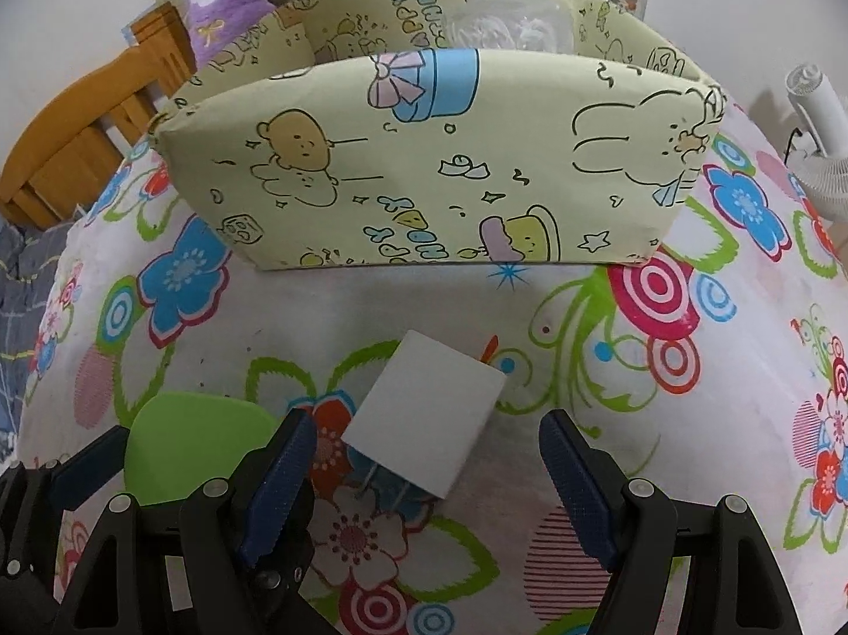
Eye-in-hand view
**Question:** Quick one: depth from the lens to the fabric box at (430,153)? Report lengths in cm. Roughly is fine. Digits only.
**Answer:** 10

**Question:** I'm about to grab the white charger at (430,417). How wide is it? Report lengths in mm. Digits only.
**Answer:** 38

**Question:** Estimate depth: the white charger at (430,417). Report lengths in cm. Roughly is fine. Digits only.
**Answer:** 11

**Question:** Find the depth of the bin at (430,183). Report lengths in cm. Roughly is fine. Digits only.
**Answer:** 11

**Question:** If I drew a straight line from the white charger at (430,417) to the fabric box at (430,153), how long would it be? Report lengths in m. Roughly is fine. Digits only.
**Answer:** 0.08

